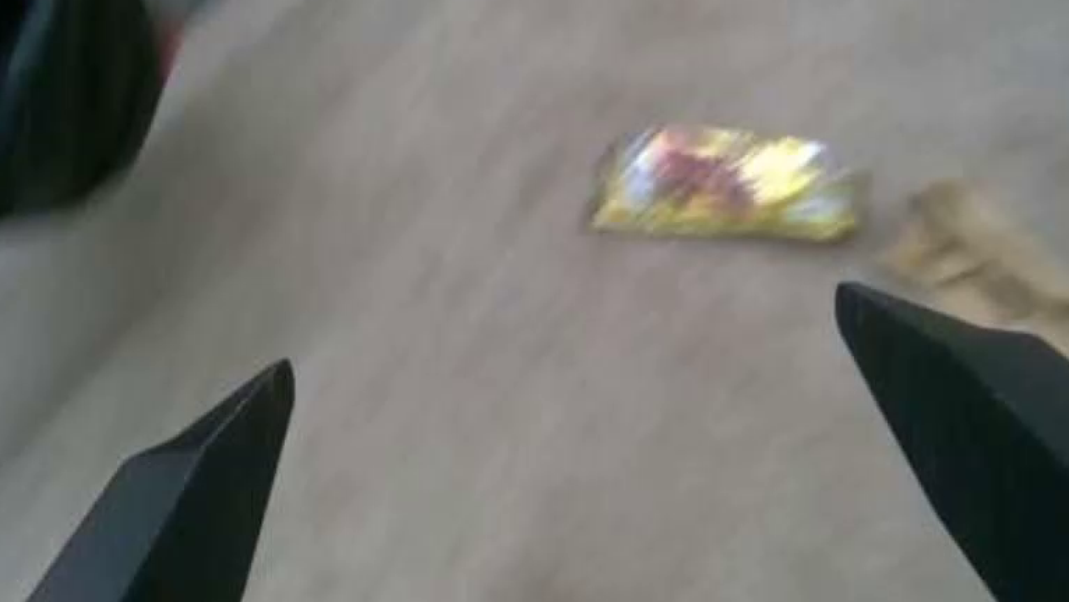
Taking its longest dimension, the gold snack wrapper measures about 20 centimeters.
